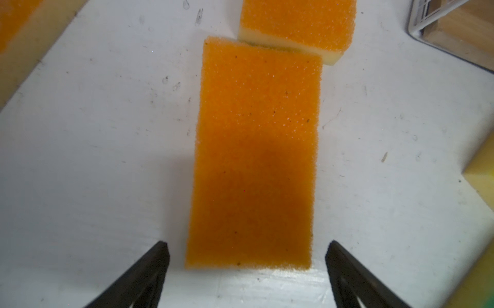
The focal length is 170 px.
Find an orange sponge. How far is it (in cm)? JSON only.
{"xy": [257, 149], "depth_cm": 10.0}
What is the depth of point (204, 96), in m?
0.095
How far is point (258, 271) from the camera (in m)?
0.113
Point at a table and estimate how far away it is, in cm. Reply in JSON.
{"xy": [93, 160], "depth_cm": 10.3}
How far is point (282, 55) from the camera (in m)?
0.103
